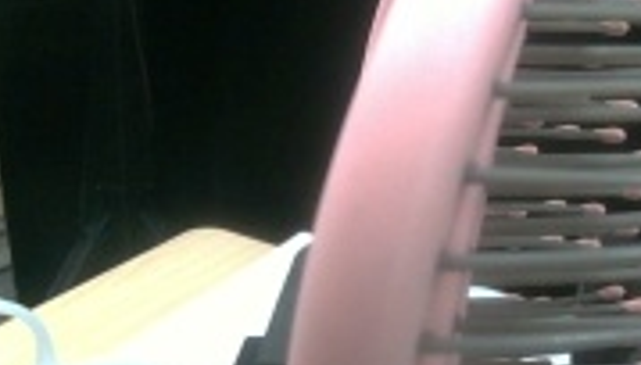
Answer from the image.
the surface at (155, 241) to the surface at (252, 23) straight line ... 0.49 m
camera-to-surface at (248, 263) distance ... 0.63 m
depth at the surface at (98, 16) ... 1.41 m
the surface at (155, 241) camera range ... 1.62 m
